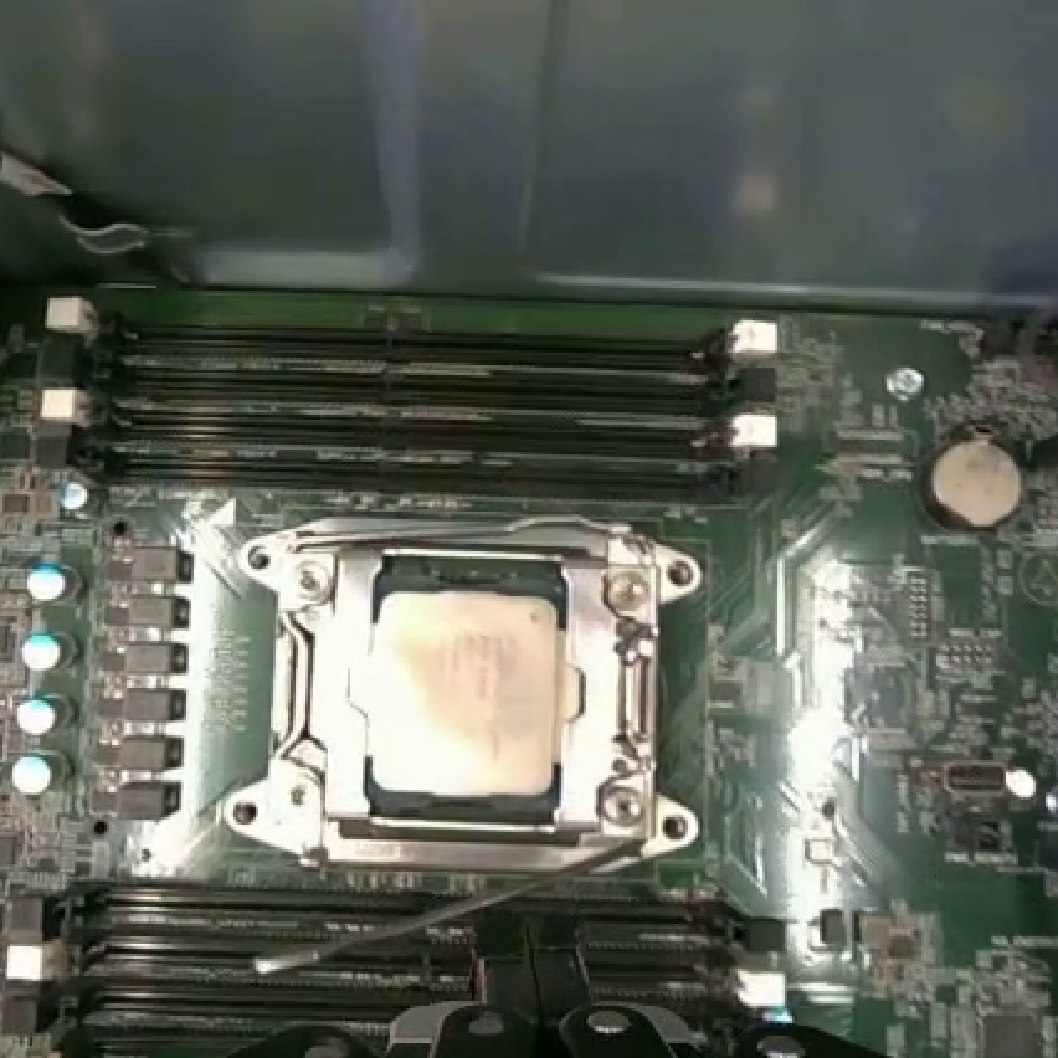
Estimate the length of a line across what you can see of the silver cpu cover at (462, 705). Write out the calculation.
Physical size ≈ 7.5 cm
Edges: (459, 867), (466, 522)
Size in the image = √((466 − 459)² + (867 − 522)²) = 345 px
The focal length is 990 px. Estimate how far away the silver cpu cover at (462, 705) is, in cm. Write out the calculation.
Depth = focal length × physical size / size in the image = 990 × 7.5 / 345 = 21.5 cm
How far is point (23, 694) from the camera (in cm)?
21.7
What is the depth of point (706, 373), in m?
0.22
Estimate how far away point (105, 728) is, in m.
0.22
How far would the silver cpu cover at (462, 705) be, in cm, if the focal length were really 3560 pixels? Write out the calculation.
Depth = focal length × physical size / size in the image = 3560 × 7.5 / 345 = 77.4 cm
